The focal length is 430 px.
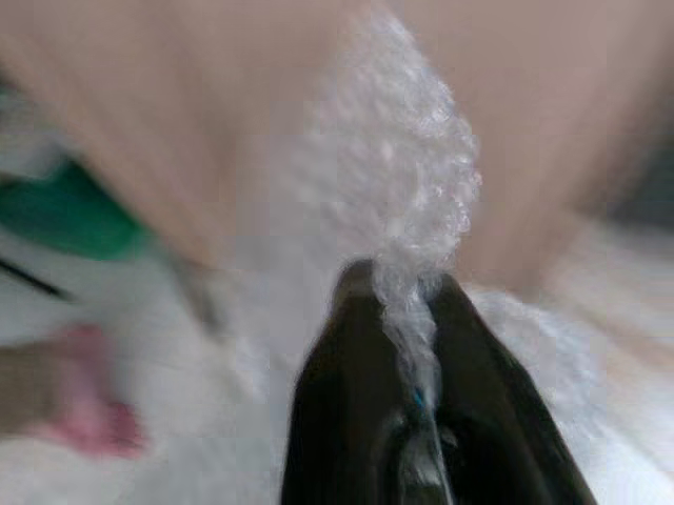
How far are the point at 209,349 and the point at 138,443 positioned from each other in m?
0.20

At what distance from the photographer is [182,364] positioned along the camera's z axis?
809 millimetres

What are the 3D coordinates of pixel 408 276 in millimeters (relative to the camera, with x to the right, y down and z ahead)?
(13, 5, 74)

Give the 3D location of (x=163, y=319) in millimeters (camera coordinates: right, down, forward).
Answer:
(-340, 141, 851)

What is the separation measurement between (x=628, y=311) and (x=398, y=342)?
966mm

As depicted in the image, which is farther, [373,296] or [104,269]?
[104,269]

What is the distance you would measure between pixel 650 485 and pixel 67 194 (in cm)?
108.1

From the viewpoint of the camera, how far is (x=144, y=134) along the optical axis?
1.472 ft

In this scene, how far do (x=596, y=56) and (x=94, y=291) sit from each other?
0.95 m

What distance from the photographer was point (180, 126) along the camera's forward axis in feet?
1.36

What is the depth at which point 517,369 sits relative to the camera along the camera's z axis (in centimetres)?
6.3

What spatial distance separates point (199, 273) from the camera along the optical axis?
0.89 meters

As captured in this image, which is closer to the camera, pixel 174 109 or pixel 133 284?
pixel 174 109

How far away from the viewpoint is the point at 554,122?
0.28m

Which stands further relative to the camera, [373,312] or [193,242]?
[193,242]

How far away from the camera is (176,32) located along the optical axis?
310mm

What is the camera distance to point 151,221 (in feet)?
2.39

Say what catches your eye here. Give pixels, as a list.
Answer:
- bubble wrap (416, 200)
